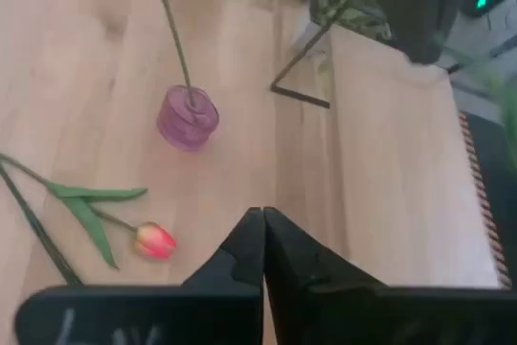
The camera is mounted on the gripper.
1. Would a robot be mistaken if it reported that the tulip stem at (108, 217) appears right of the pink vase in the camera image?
yes
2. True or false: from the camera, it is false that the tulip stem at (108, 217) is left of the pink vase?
false
